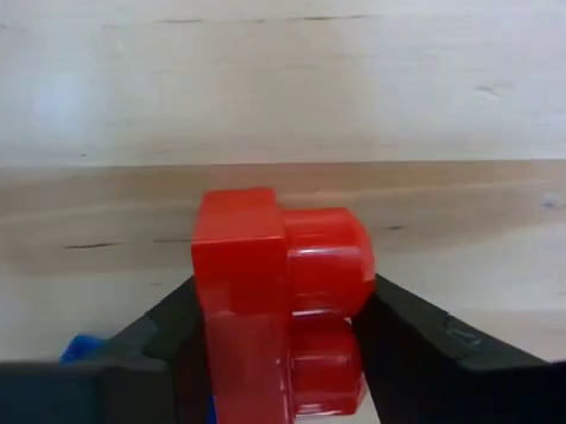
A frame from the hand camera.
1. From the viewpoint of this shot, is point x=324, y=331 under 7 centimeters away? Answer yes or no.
no
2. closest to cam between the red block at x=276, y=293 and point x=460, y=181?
red block at x=276, y=293
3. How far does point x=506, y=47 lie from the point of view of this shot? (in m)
0.089
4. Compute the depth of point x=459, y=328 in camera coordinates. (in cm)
7.2
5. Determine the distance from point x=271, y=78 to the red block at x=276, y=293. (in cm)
5.0
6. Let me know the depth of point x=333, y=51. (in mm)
88
